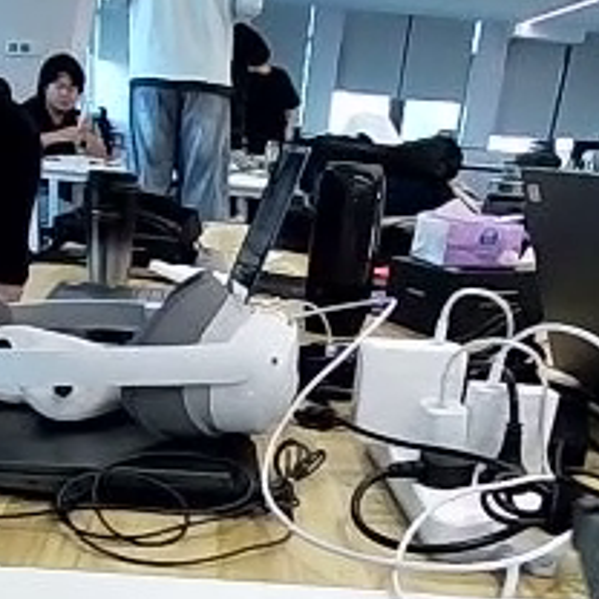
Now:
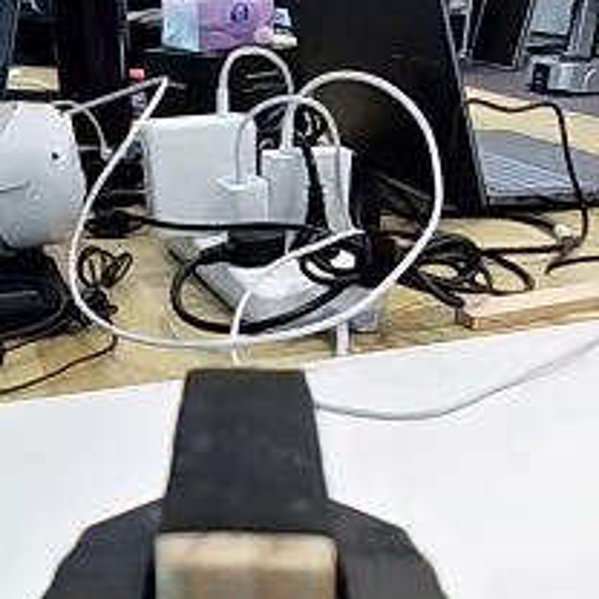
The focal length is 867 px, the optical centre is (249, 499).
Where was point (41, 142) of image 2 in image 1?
[265, 348]
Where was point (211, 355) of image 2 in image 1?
[374, 570]
